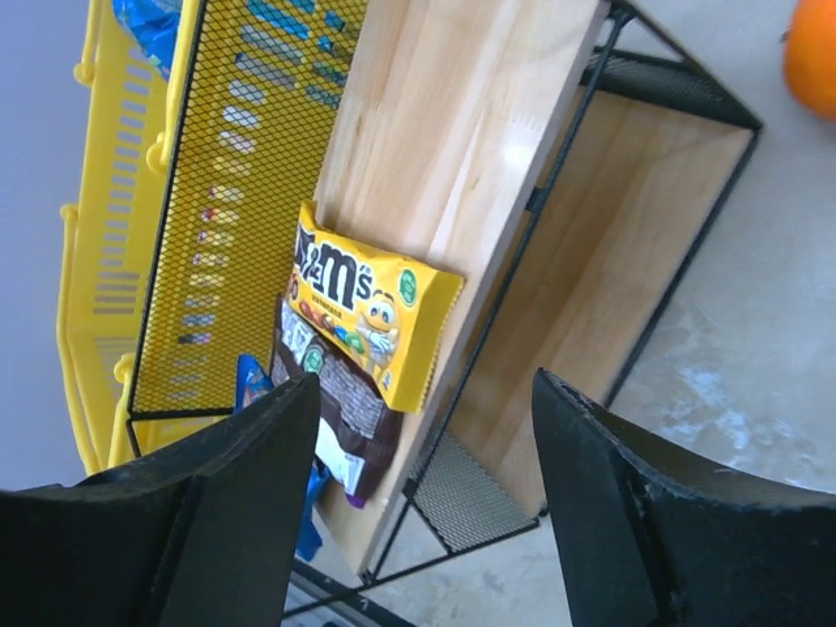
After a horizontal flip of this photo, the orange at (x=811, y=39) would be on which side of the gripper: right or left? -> left
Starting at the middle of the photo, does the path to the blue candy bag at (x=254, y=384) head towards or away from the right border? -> away from
